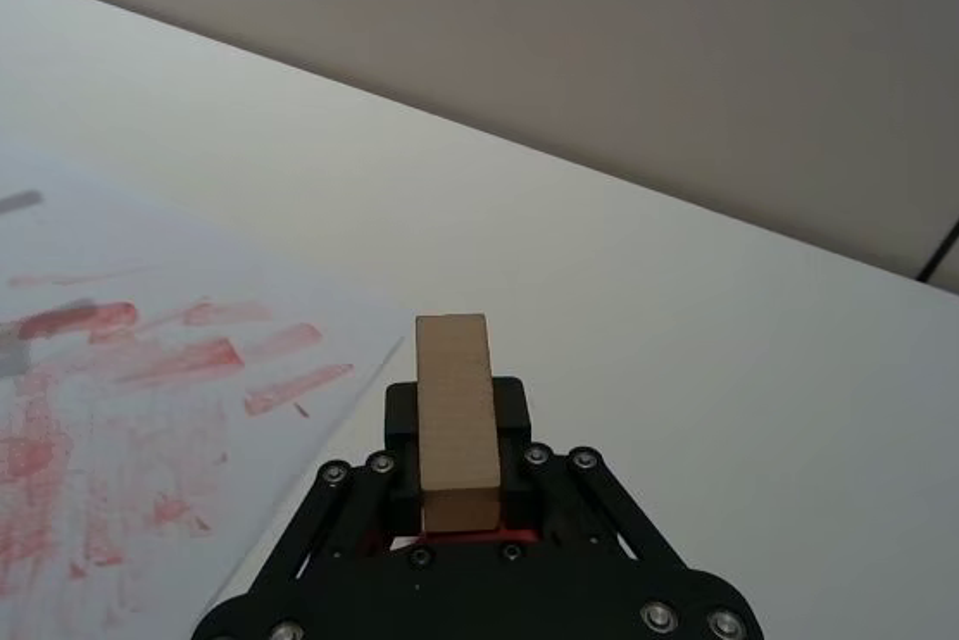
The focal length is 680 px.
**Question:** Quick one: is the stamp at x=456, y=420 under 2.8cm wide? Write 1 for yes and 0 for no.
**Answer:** 1

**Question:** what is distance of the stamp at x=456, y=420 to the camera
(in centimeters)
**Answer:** 14.9

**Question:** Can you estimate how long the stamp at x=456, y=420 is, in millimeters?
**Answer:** 48

